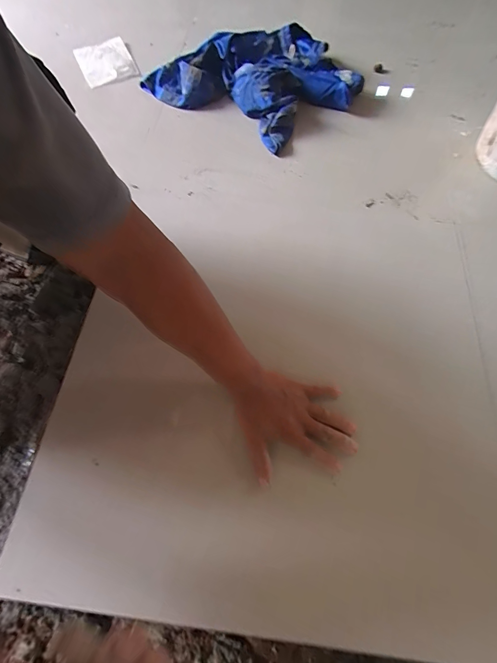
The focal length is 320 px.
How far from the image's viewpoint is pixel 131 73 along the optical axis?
29.09 inches

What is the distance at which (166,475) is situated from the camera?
40.1 cm

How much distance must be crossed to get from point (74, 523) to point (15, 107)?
423 mm

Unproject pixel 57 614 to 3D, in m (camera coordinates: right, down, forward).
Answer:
(-0.219, 0.324, 0.362)

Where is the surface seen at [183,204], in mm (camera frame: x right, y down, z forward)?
(-121, -237, 590)

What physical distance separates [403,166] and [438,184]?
0.244 feet

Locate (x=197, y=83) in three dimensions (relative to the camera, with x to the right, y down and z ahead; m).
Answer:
(-0.107, -0.521, 0.664)

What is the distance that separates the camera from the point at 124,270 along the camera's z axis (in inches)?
10.24

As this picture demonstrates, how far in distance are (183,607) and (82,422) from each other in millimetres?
243

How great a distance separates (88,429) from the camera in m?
0.411

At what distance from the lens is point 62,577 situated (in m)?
0.359

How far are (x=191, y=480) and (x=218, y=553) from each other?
0.280 feet

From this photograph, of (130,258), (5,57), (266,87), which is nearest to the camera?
(5,57)

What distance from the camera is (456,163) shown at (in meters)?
0.625

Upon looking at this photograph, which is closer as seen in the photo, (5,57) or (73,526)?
(5,57)

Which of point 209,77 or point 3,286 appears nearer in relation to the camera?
point 3,286

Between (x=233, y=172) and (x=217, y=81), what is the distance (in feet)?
0.872

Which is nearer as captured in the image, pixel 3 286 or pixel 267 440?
pixel 267 440

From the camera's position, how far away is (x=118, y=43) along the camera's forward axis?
2.569 feet

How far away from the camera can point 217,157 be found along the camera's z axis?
0.638 metres

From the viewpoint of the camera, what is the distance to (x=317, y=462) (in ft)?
1.302

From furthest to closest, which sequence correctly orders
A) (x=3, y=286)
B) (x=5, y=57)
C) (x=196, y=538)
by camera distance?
(x=3, y=286), (x=196, y=538), (x=5, y=57)
